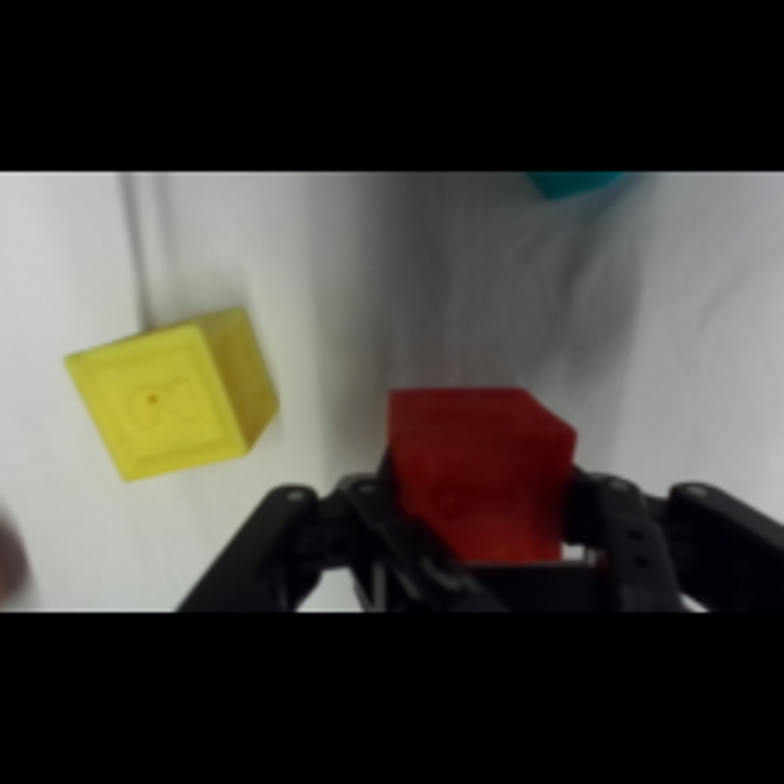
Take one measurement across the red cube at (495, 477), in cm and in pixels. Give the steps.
Physical size ≈ 5.3 cm
Edge pixels: (393, 477), (568, 477)
Size in the image = 568 − 393 = 175 px
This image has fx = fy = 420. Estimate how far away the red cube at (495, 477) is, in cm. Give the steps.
Distance from the camera = focal length × physical size ÷ size in the image = 420 × 5.3 ÷ 175 = 12.7 cm
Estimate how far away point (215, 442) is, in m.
0.172
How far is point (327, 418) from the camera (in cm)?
22.2
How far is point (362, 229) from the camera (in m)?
0.192
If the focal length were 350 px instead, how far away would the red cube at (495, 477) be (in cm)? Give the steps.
Distance from the camera = focal length × physical size ÷ size in the image = 350 × 5.3 ÷ 175 = 10.6 cm
